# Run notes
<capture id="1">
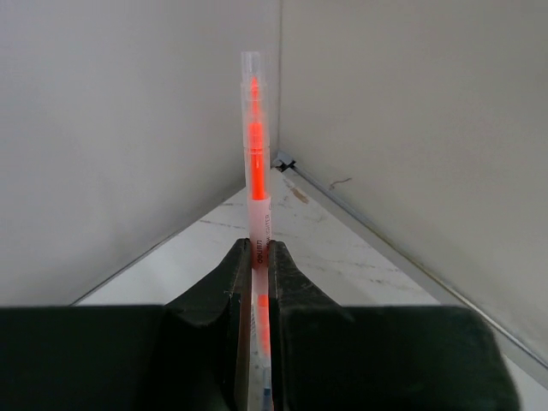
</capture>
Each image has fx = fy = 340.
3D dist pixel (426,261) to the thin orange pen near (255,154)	34 cm.
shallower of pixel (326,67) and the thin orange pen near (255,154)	The thin orange pen near (255,154).
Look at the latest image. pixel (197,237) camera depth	40 cm.
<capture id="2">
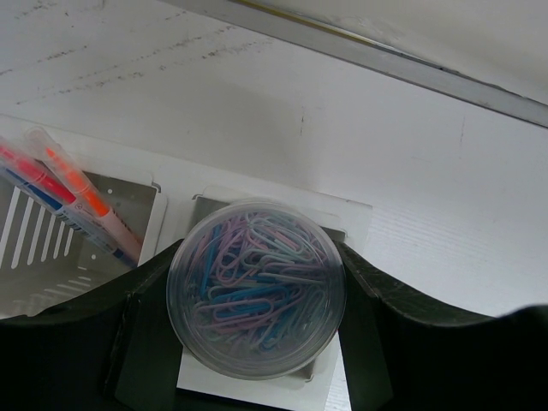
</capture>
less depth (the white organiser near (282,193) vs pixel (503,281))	The white organiser near (282,193).
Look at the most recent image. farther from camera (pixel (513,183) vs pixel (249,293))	Pixel (513,183).
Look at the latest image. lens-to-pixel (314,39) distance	30 cm.
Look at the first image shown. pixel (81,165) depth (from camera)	30 cm.
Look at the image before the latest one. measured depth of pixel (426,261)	40 cm.
